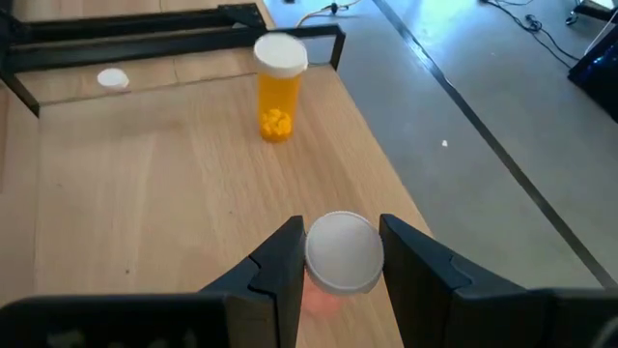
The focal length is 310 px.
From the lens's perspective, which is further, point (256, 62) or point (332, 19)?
point (332, 19)

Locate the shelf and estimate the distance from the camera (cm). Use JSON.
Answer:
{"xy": [146, 164], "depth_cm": 17.6}

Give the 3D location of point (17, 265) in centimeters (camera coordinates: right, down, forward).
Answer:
(-25.8, 7.9, 26.8)

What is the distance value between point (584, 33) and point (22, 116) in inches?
132.78

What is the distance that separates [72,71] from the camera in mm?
389

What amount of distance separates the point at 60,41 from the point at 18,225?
258 millimetres

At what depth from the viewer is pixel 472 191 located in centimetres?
145.2

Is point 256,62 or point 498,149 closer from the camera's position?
point 256,62

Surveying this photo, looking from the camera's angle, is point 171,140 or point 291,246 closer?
point 291,246

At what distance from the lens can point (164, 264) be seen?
5.88 inches

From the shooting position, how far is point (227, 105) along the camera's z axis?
20.8 centimetres

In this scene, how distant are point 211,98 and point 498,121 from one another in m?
1.897

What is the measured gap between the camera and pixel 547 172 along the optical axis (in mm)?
1599

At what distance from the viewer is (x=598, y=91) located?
196.9cm

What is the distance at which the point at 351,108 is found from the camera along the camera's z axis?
0.735ft

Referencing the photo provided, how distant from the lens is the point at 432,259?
0.235ft

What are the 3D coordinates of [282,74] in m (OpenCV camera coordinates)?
(-0.017, -0.049, 0.153)

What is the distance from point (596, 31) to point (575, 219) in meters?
1.973
